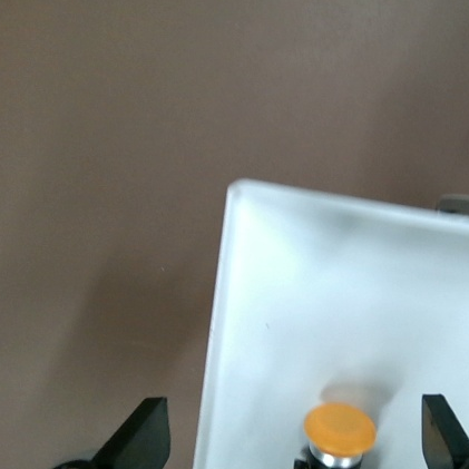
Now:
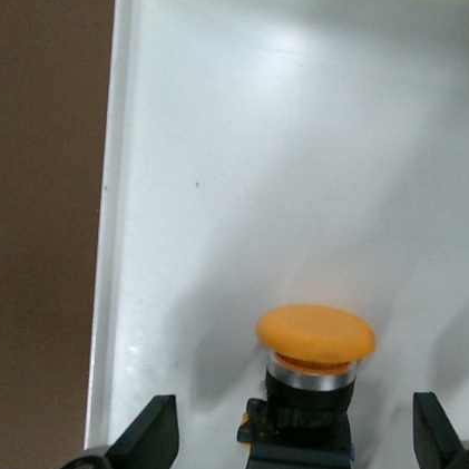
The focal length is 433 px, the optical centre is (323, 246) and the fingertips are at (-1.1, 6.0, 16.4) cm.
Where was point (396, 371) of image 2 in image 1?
[388, 447]
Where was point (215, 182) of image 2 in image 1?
[279, 324]
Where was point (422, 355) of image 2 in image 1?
[406, 437]
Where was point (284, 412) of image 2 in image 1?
out of view
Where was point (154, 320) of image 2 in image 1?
[236, 408]
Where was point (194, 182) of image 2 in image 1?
[265, 323]
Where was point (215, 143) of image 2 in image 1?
[280, 301]
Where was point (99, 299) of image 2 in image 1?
[205, 397]
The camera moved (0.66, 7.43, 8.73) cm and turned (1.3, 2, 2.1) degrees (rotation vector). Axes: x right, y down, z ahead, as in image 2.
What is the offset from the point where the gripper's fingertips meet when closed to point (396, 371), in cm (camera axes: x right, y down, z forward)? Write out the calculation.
In image 1: (388, 447)
Lens distortion: small
Corrected for the turn = (388, 447) rotated by (-1.3, -2, -2.1) degrees = (381, 456)
Parallax in y = 456 − 371 = 85 px
Pixels from centre = 456 − 246 = 210 px
Depth = (focal length × move down − pixels from centre × move ahead) ÷ parallax = (433 × 7.43 − 210 × 8.73) ÷ 85 = (3217.19 − 1833.3) ÷ 85 = 1383.89 ÷ 85 = 16.3 cm
Right of the camera = (x − centre x) × depth ÷ focal length = (396 − 323) × 16.3 ÷ 433 = 2.7 cm
Down from the camera = (y − centre y) × depth ÷ focal length = (371 − 246) × 16.3 ÷ 433 = 4.7 cm
Offset = (right, down, depth) − fingertips = (2.7, 4.7, 16.3) − (-1.1, 6.0, 16.4) = (3.8, -1.3, -0.1) cm
Would closing now pinch that exact spot? maybe
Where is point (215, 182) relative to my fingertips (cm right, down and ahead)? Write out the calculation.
In image 1: (279, 324)
Lens distortion: small
Corrected for the turn = (279, 324) rotated by (-1.3, -2, -2.1) degrees = (267, 336)
Parallax in y = 336 − 182 = 154 px
Pixels from centre = 336 − 246 = 90 px
Depth = (focal length × move down − pixels from centre × move ahead) ÷ parallax = (433 × 7.43 − 90 × 8.73) ÷ 154 = (3217.19 − 785.7) ÷ 154 = 2431.49 ÷ 154 = 15.8 cm
Right of the camera = (x − centre x) × depth ÷ focal length = (215 − 323) × 15.8 ÷ 433 = -3.9 cm
Down from the camera = (y − centre y) × depth ÷ focal length = (182 − 246) × 15.8 ÷ 433 = -2.3 cm
Offset = (right, down, depth) − fingertips = (-3.9, -2.3, 15.8) − (-1.1, 6.0, 16.4) = (-2.8, -8.3, -0.6) cm
Would closing now pinch that exact spot? no
